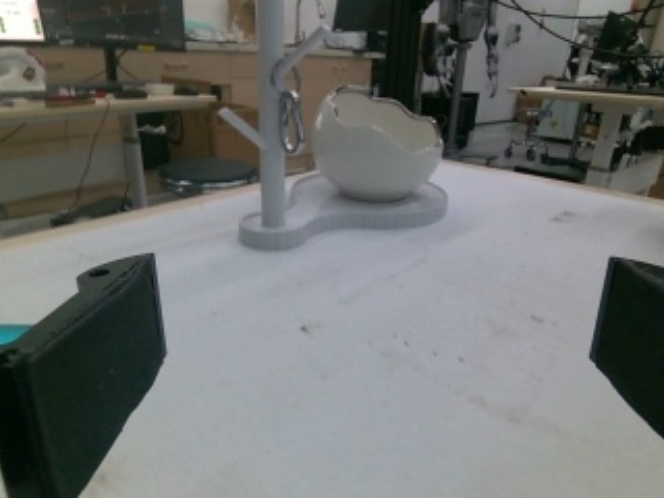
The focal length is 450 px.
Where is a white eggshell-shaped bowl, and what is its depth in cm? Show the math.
Pixel: (376, 140)
Edges: (316, 129), (431, 170)
Size in pixels = √((431 − 316)² + (170 − 129)²) = 122 px
True size ≈ 11.8 cm
Depth = focal length × true size ÷ size in pixels = 450 × 11.8 ÷ 122 = 43.5 cm
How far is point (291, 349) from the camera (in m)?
0.238
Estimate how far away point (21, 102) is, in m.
1.192
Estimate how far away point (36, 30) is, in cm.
144.1
